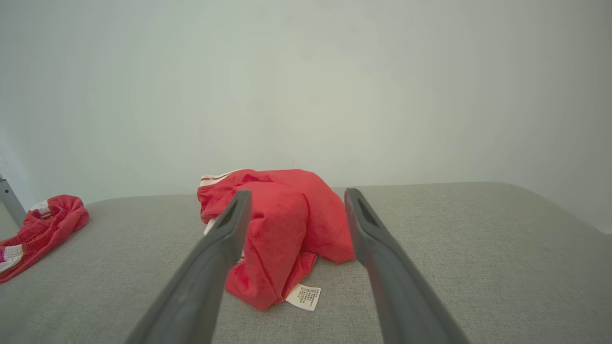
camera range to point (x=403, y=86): 22.7in
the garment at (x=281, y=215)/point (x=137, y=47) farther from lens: point (x=137, y=47)
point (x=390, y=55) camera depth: 21.9in
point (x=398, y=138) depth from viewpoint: 24.5in
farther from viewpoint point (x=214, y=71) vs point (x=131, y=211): point (x=214, y=71)
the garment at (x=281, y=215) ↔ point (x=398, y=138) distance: 20.1in
